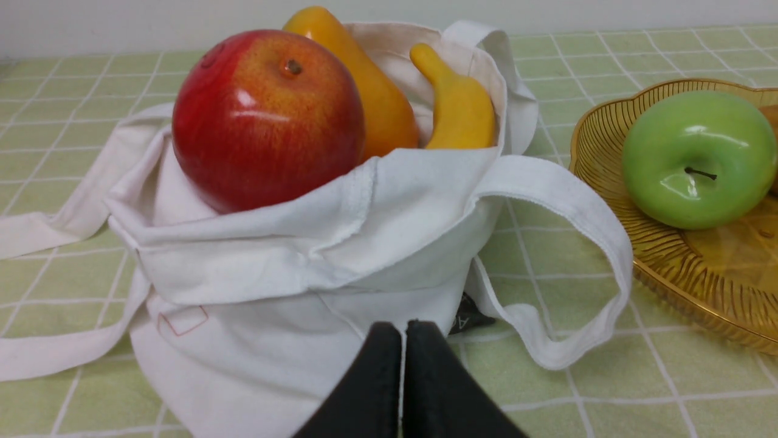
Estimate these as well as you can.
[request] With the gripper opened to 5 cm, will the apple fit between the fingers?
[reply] no
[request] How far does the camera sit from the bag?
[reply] about 20.9 cm
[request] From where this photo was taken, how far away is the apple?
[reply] about 19.9 cm
